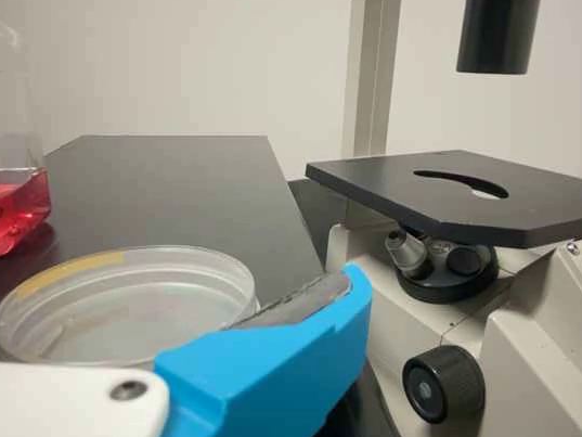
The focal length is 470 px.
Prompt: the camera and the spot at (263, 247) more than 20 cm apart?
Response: yes

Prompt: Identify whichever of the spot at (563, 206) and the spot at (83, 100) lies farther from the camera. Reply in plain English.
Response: It would be the spot at (83, 100).

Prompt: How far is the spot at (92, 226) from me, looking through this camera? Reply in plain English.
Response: Its depth is about 31.9 cm.

